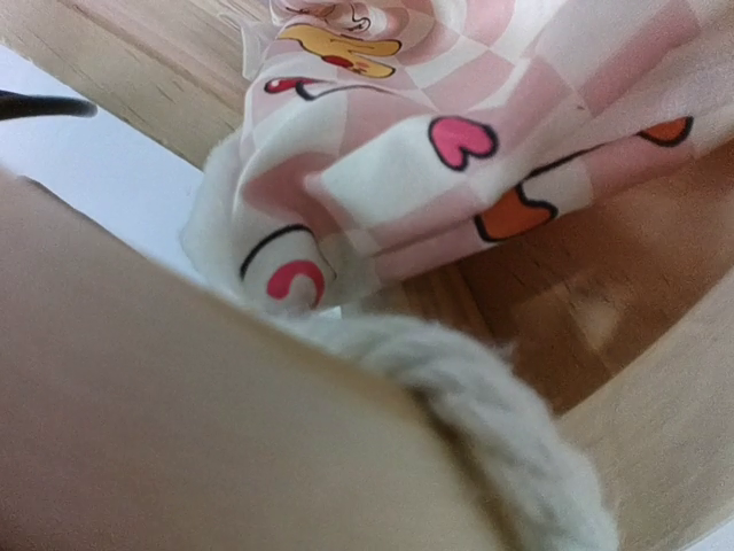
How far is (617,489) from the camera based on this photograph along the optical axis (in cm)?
10.8

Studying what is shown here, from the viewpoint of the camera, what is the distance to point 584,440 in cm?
13.0

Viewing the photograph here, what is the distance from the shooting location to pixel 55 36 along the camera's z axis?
0.35m

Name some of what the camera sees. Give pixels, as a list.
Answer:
- pet bed (173, 436)

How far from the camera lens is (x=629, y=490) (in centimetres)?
10.4

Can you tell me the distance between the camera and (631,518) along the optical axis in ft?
0.32
